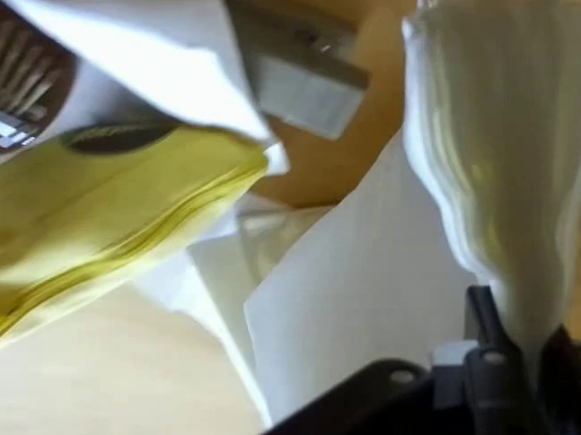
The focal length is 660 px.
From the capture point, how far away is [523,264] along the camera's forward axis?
142mm

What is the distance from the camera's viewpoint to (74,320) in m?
0.47

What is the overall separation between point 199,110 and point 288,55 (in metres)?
0.04

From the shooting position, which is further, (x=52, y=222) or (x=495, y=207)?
(x=52, y=222)

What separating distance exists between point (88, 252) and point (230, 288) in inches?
4.95

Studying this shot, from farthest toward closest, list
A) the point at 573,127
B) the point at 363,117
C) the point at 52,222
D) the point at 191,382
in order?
the point at 191,382 > the point at 363,117 > the point at 52,222 > the point at 573,127

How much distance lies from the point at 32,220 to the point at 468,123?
0.24m

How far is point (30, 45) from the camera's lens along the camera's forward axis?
0.932 ft

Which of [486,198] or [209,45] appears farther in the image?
[209,45]

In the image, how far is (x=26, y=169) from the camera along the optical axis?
13.00 inches

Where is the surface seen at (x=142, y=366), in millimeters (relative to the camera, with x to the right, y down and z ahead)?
(-114, 117, 534)

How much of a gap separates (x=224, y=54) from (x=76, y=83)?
3.71 inches

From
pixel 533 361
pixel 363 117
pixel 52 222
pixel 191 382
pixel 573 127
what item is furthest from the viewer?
pixel 191 382

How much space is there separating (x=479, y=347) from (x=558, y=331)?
0.02 meters

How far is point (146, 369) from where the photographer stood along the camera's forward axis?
539 millimetres

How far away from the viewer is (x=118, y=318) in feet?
1.59

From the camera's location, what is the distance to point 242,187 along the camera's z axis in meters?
0.35

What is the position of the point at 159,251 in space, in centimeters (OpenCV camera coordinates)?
(-6.5, 1.8, 34.6)

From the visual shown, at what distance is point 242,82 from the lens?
25.9 centimetres

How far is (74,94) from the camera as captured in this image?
314 mm

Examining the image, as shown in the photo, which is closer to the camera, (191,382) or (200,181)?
(200,181)

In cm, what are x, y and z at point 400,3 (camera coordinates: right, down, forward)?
(5.8, -11.2, 34.4)

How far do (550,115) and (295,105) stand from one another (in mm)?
150
